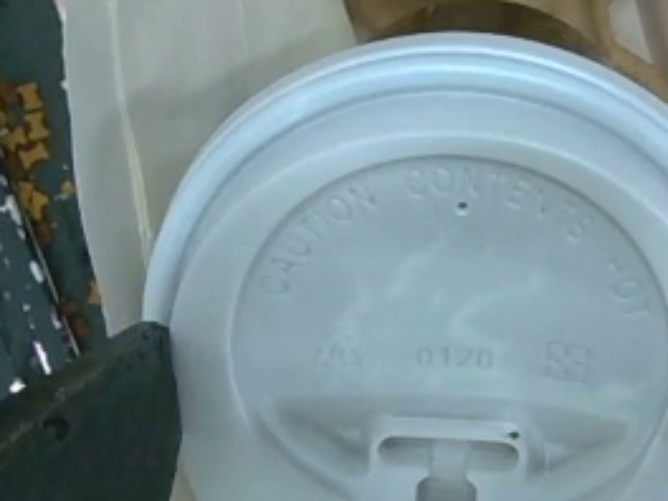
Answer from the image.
Depth of the spot at pixel (x=11, y=105) from the viewer (millimetres)? A rough figure will do.
405
depth from camera for the spot at pixel (x=626, y=312)
(Unit: millimetres) A rough figure will do.
133
camera to the spot at pixel (x=416, y=56) distance pls
(Unit: millimetres) A rough figure will do.
131
